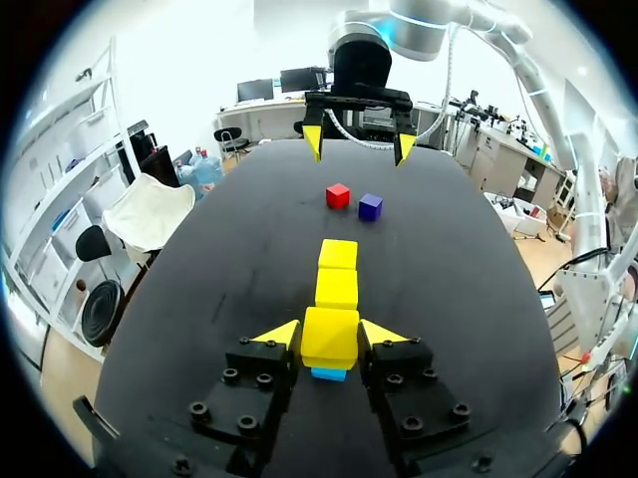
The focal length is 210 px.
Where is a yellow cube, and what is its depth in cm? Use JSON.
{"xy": [329, 339], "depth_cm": 10.5}
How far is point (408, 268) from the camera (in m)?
0.276
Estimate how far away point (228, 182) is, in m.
0.468
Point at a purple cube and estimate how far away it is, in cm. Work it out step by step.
Location: (371, 203)
Edge pixels: (370, 194), (370, 220)
Apparent span = 220 − 194 = 26 px
Physical span ≈ 4.4 cm
Depth = focal length × physical span ÷ apparent span = 210 × 4.4 ÷ 26 = 35.5 cm
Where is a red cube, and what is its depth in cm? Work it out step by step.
Location: (337, 194)
Edge pixels: (337, 183), (337, 208)
Apparent span = 208 − 183 = 25 px
Physical span ≈ 4.6 cm
Depth = focal length × physical span ÷ apparent span = 210 × 4.6 ÷ 25 = 38.6 cm
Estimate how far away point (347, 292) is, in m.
0.150
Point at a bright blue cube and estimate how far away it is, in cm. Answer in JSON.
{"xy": [337, 375], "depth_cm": 15.8}
